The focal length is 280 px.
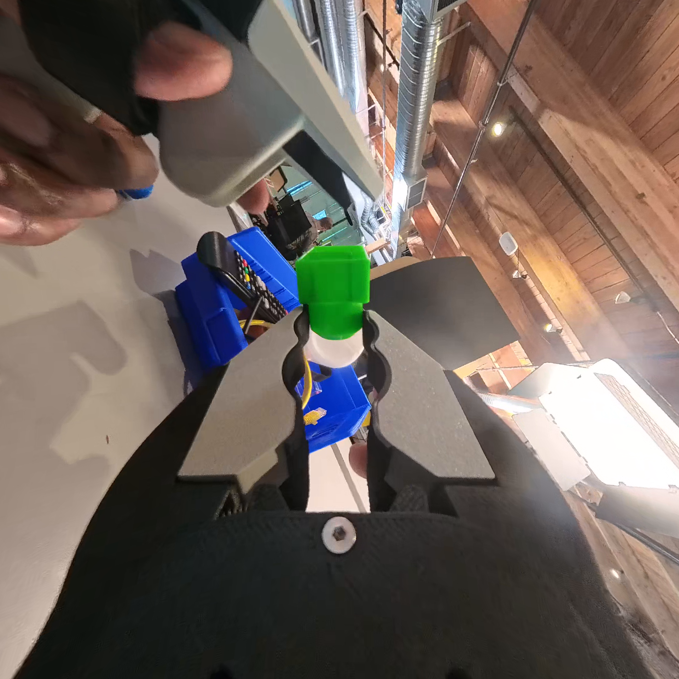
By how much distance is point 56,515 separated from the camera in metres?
0.118

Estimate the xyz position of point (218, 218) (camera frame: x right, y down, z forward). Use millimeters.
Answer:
(-228, -228, 534)

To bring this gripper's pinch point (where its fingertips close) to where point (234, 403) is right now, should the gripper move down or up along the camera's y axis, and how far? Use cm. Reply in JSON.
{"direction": "down", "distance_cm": 3.4}

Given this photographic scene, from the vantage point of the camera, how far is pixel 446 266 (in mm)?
779

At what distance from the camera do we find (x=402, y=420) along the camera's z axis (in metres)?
0.077

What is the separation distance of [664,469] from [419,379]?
0.616 metres

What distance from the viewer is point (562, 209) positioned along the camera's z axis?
2.976 m

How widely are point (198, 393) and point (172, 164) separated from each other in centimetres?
7.5

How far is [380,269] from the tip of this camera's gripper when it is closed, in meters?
0.611

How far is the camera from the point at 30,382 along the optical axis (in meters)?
0.132

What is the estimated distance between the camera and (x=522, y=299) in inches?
171.41

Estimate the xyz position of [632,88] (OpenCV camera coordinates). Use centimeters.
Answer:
(203.5, -174.1, 197.7)

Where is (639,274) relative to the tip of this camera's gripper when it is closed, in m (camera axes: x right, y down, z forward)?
(2.670, -0.561, 2.378)

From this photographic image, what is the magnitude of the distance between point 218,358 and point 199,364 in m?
0.033

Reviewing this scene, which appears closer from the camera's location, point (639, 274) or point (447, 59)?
point (639, 274)

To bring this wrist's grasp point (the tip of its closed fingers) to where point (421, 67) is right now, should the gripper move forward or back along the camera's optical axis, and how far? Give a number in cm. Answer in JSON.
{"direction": "forward", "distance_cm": 253.8}

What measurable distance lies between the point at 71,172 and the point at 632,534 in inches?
208.55

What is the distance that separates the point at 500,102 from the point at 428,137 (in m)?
1.580

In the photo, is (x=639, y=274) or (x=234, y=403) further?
(x=639, y=274)

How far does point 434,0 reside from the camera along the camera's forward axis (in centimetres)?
207.3

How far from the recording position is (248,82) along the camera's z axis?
0.281 ft

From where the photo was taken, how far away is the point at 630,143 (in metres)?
2.074

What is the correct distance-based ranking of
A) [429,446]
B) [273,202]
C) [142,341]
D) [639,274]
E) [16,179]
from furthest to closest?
[273,202], [639,274], [142,341], [16,179], [429,446]

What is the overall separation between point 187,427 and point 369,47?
6915mm

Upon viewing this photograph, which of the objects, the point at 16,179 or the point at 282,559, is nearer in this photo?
the point at 282,559

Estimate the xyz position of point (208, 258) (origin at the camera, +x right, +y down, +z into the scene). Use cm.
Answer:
(-10.7, -6.6, 23.3)

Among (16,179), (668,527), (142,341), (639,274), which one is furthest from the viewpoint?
(639,274)
